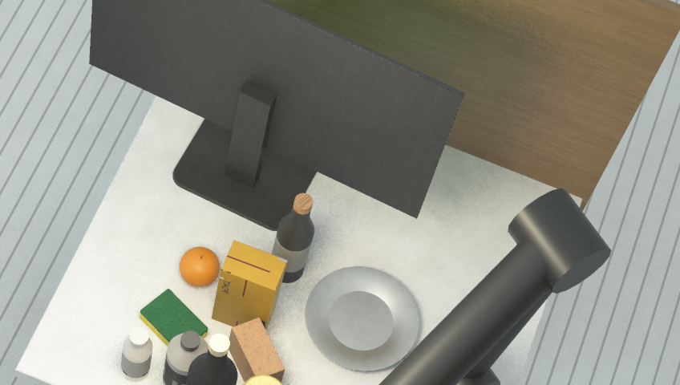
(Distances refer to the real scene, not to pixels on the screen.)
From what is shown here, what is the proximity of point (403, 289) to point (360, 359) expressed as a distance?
15.3 cm

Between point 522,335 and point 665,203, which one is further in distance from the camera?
point 665,203

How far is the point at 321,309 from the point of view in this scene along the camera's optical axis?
121.31 inches

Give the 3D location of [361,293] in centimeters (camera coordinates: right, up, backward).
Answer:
(3.6, -17.2, -311.3)

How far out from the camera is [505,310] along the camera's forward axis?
2.646 m

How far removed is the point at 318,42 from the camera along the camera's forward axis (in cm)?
279.6

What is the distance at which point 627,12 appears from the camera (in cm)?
282.5

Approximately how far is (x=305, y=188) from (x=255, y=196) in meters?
0.091

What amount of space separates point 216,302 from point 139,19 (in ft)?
1.564

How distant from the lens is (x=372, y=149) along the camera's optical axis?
2968mm

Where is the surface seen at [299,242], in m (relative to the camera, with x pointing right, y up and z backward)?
(-0.066, -0.082, -2.986)

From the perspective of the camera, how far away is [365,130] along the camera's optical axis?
2933 mm

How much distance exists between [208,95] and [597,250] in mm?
763

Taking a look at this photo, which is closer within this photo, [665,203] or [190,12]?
[190,12]

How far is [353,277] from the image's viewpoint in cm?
311.8

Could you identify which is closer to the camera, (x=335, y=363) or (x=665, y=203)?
(x=335, y=363)

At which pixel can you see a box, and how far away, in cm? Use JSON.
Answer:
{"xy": [254, 351], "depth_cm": 295.2}

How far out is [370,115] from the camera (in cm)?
289.4
